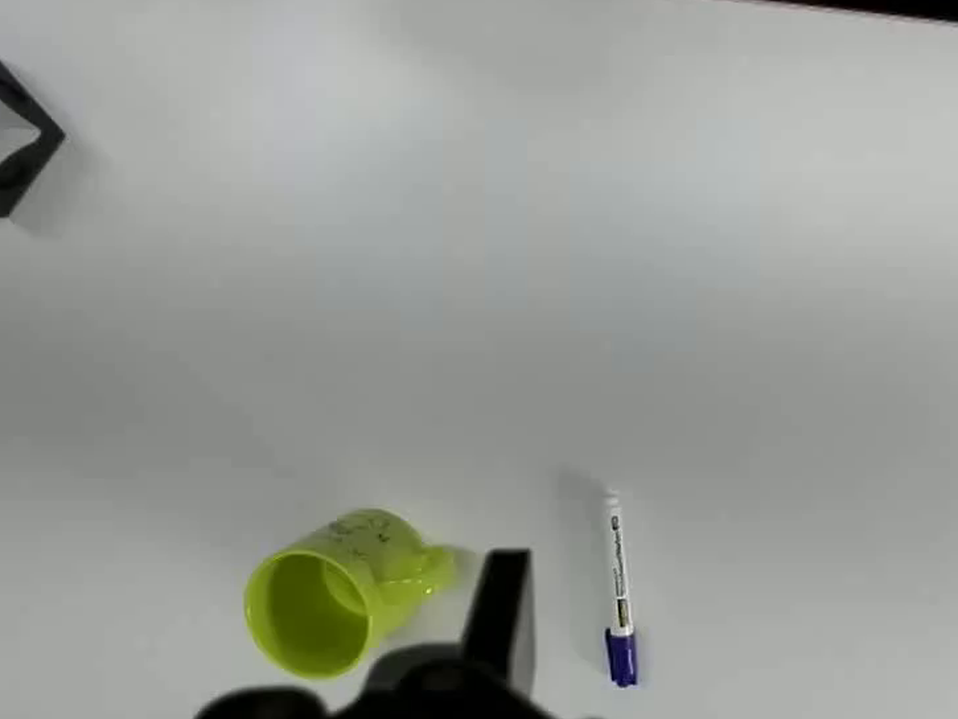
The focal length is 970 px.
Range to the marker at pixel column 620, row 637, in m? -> The depth is 0.653 m.
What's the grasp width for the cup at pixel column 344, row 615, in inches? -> Something like 3.1 in.
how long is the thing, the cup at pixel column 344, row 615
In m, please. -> 0.120 m end to end.
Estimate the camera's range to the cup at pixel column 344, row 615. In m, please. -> Depth: 0.668 m.
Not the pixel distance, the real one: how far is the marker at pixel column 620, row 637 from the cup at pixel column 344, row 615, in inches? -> 7.5 in or so.
